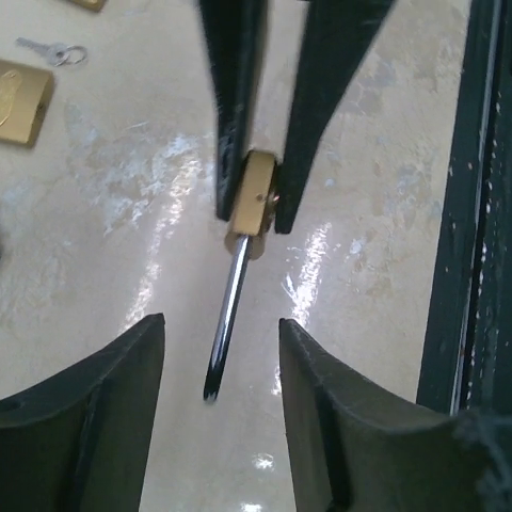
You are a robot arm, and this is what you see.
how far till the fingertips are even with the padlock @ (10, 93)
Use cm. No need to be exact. 23
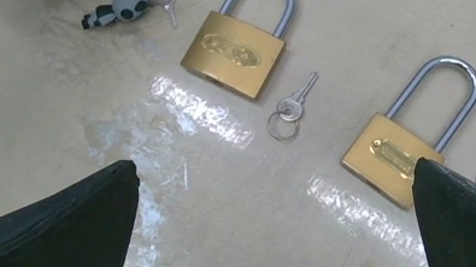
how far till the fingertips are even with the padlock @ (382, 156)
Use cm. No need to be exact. 10
